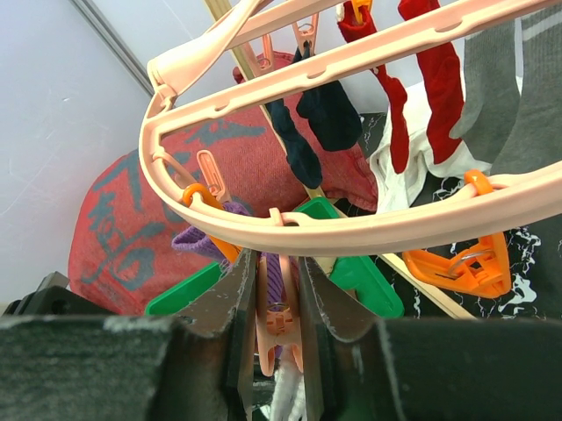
Relative to the surface at x=316, y=244, the surface at x=335, y=176 is further back by 457 mm.
In camera coordinates, the surface at x=144, y=142 has a depth of 195 mm.
The pink clip at x=279, y=324 and the surface at x=169, y=280 are 542 mm apart.
distance from the surface at x=335, y=176 to the surface at x=316, y=244 is roughly 468 mm
